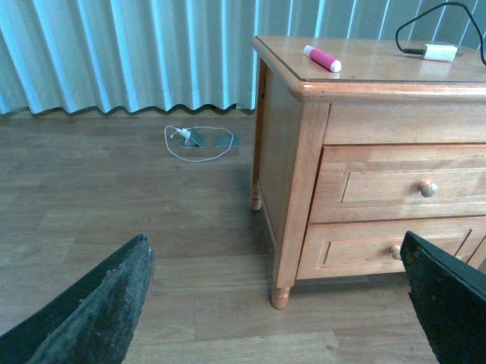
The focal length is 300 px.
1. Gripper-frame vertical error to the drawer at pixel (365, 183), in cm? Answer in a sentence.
In gripper coordinates, the vertical correction needed to align with the drawer at pixel (365, 183) is 17.0 cm down.
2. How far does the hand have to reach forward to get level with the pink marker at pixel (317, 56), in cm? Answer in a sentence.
Counting only the direction the gripper points, the pink marker at pixel (317, 56) is ahead of the jaw tips by 42.2 cm.
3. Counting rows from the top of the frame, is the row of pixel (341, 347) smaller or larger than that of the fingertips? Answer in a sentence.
The row number is larger for pixel (341, 347).
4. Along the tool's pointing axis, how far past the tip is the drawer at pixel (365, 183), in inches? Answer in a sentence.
Along where the gripper points, the separation between its tips and the drawer at pixel (365, 183) is 13.5 in.
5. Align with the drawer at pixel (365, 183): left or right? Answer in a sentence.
Aligning the TCP with the drawer at pixel (365, 183) requires a shift to the right.
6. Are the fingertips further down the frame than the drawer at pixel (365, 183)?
Yes.
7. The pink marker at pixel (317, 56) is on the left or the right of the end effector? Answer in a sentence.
To center on the pink marker at pixel (317, 56), the arm must translate right.
